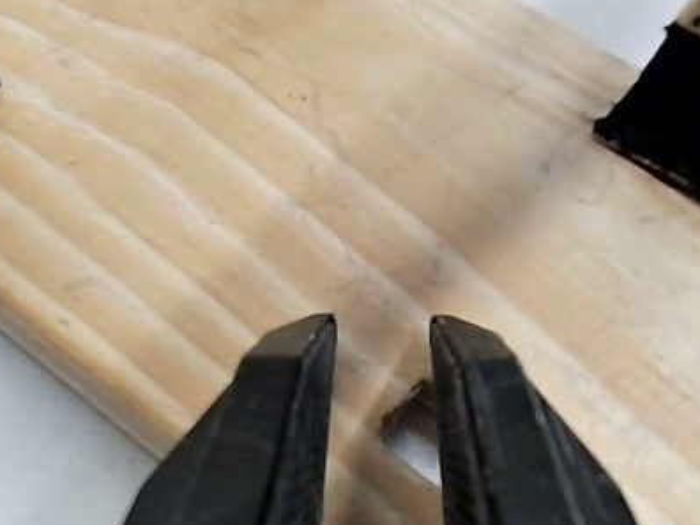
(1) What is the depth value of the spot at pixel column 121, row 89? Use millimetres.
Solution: 132 mm
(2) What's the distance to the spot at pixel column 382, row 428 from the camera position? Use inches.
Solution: 3.8 in
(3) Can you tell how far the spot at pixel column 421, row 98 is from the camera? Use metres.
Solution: 0.141 m
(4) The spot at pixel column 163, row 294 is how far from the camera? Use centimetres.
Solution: 10.5 cm
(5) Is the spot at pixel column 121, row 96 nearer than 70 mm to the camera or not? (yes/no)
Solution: No
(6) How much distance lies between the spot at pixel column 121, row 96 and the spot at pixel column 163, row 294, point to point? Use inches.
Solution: 2.2 in
